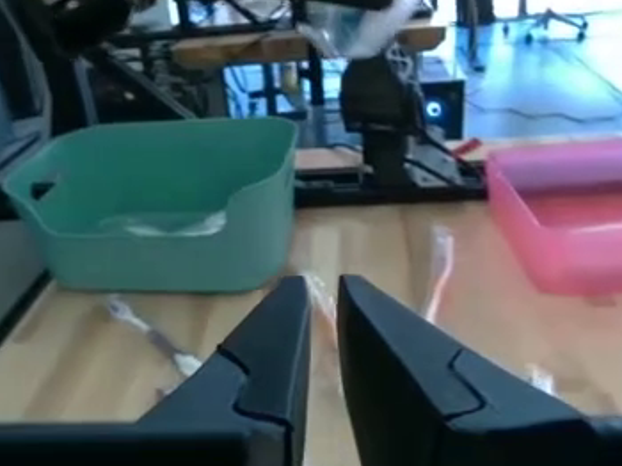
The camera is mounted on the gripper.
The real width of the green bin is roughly 25.5 centimetres.
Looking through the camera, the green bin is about 69.2 centimetres away.
